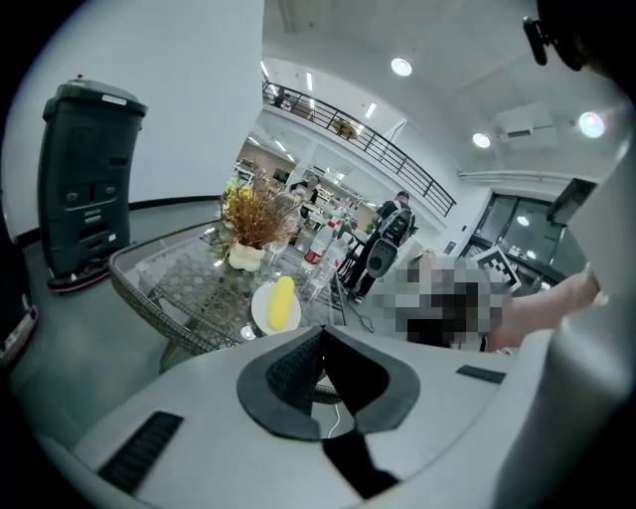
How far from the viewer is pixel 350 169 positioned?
14.861 ft

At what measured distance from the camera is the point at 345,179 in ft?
16.624

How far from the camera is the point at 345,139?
414.7 centimetres

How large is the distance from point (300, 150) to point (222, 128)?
3325 mm

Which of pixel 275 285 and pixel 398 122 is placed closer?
pixel 275 285

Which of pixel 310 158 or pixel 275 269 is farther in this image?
pixel 310 158

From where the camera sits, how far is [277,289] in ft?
1.209

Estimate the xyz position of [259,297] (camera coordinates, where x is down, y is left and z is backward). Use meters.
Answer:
(0.105, 0.145, -0.342)

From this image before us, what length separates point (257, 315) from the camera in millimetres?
303

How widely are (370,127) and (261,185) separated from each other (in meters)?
5.593

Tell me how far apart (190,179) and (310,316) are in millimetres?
2567

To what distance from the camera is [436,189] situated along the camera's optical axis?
4487mm

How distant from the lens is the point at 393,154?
422.0cm

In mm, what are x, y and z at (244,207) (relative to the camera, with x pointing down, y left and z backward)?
(-117, 186, -342)

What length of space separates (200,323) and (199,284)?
108mm

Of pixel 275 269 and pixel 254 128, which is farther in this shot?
pixel 254 128

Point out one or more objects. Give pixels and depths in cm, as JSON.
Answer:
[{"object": "plate", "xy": [259, 310], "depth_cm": 31.4}]

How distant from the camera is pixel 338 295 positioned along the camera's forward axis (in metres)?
0.603
